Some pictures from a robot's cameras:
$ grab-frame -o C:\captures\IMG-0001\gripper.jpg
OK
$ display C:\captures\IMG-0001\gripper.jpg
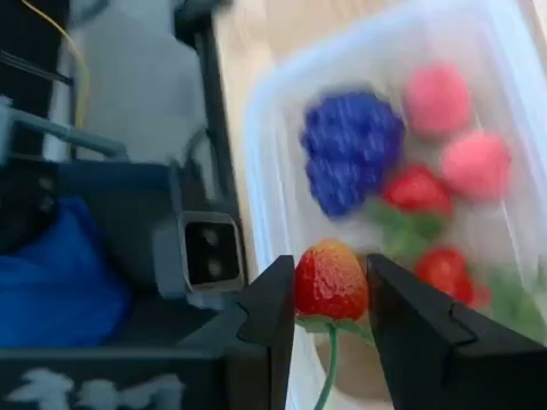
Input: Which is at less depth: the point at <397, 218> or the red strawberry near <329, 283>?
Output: the red strawberry near <329, 283>
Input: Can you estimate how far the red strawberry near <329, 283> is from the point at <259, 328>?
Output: 4.1cm
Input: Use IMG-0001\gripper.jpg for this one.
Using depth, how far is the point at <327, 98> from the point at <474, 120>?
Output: 7.3cm
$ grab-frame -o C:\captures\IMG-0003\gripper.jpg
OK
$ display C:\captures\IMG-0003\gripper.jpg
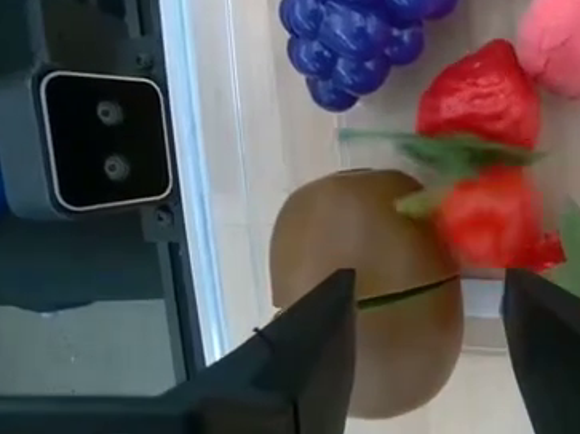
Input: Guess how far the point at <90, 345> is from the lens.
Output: 148.9cm
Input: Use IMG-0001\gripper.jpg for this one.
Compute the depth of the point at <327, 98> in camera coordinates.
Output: 16.4cm
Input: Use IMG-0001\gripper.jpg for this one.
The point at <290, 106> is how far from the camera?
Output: 19.2cm
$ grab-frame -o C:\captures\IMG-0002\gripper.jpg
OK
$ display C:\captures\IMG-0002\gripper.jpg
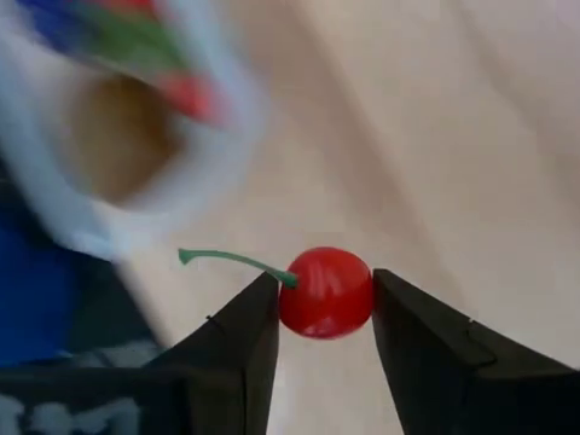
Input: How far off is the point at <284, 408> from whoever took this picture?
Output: 23.9cm
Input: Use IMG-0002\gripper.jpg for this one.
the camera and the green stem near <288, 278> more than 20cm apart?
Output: nope
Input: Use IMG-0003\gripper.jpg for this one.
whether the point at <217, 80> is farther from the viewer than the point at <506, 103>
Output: yep
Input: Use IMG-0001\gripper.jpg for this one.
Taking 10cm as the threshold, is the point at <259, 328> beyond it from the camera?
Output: nope
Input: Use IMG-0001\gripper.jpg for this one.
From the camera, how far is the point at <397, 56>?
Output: 17.7cm
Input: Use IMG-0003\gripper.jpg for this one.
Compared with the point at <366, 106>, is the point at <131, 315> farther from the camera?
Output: yep
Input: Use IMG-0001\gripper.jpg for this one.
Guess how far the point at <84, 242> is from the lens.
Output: 64.0cm
